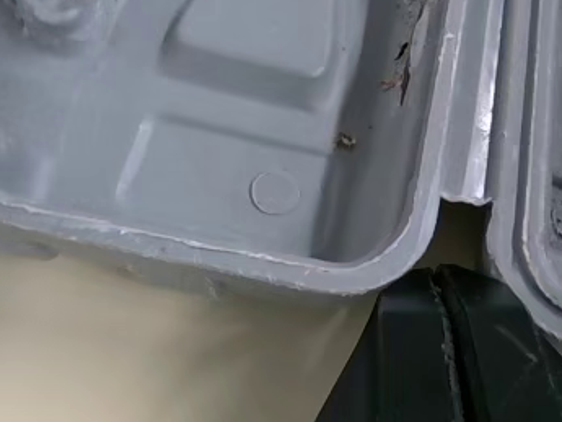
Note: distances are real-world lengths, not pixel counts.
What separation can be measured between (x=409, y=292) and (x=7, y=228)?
48 mm

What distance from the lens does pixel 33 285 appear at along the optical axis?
109mm

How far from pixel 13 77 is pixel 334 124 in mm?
50

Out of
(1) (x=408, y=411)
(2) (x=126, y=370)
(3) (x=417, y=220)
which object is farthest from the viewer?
(2) (x=126, y=370)

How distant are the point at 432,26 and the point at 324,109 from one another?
0.023 metres

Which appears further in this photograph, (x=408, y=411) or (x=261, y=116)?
(x=261, y=116)

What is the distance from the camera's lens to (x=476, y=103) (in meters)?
0.088

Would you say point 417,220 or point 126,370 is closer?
point 417,220

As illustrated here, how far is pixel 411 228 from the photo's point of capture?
0.081 metres

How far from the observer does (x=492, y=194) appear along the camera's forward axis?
0.084 m

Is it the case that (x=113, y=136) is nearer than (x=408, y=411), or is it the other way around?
(x=408, y=411)

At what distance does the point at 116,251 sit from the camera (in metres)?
0.080

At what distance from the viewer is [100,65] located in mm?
111

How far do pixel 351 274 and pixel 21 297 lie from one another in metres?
0.058

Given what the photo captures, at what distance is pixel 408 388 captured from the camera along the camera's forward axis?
0.063 meters

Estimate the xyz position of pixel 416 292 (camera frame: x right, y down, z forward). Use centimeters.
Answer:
(1.6, 1.0, 7.7)

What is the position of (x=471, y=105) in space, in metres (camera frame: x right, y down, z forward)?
(0.027, -0.015, 0.087)

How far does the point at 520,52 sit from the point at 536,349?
0.149 ft

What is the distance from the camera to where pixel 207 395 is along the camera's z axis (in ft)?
0.335

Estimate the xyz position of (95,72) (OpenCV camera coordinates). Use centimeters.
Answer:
(-3.0, -2.2, 11.0)

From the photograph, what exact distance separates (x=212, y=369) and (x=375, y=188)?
39 mm

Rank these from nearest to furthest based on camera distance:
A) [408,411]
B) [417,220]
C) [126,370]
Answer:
[408,411]
[417,220]
[126,370]

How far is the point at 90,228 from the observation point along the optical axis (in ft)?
0.255
